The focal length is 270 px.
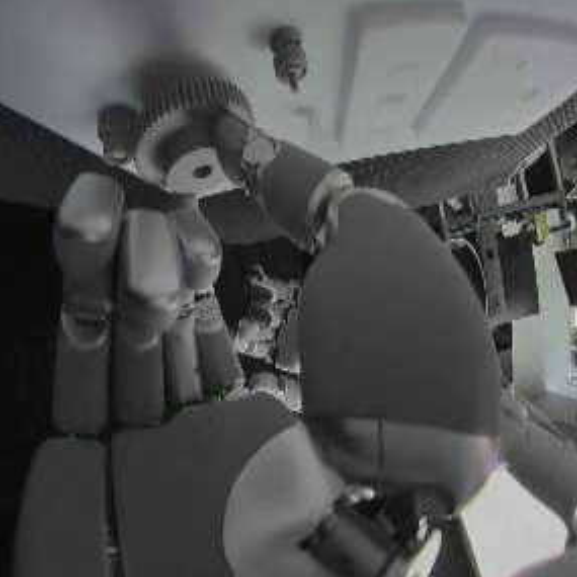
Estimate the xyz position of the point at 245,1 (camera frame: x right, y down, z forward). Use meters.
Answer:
(-0.012, -0.079, 0.071)

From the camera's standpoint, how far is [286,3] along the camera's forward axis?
7.6 cm

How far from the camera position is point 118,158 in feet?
0.362

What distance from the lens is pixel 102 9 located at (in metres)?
0.055

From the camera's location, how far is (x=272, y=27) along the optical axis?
0.086 metres

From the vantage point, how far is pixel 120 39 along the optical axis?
0.069m

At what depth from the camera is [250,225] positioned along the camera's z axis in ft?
1.531

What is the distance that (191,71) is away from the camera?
98 millimetres

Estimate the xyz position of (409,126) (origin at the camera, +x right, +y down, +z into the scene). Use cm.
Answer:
(9.5, -9.4, 18.2)

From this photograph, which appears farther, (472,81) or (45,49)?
(472,81)

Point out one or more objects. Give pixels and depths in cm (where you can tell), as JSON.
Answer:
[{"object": "small peg", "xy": [288, 55], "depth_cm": 8.7}, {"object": "grey toothed gear", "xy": [197, 140]}]

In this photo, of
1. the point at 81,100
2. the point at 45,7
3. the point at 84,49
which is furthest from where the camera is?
the point at 81,100

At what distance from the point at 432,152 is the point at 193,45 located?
26.9 cm

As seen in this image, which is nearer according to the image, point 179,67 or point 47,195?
point 179,67

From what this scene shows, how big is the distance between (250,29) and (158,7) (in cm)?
3.6

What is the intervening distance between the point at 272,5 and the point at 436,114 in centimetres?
14.0

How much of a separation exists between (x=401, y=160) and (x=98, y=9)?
0.293m

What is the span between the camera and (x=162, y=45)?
8.0 cm
